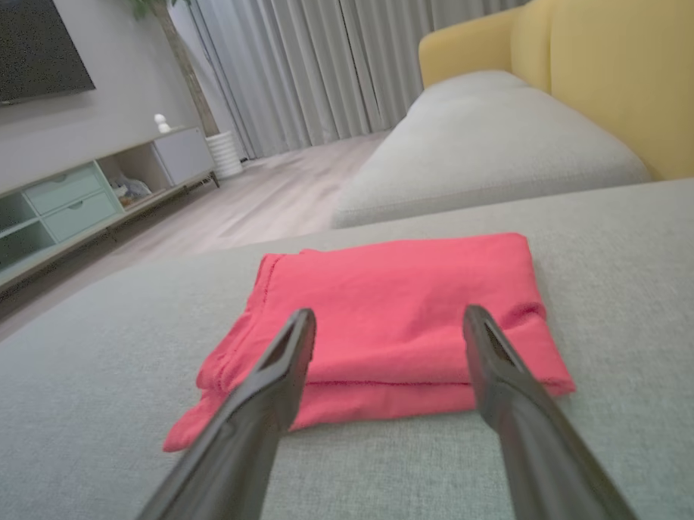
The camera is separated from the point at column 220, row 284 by 16.2 inches.
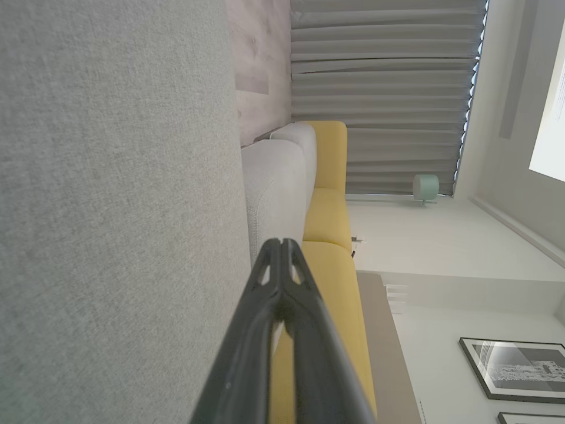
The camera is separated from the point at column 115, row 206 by 5.8 inches.
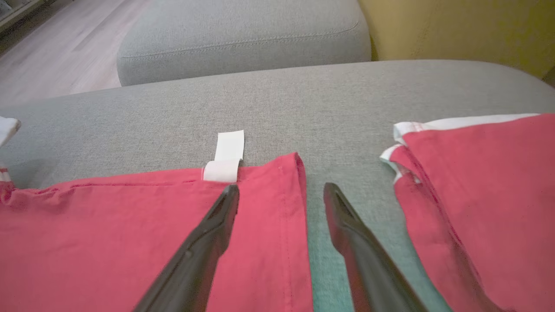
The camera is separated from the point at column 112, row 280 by 5.4 inches.
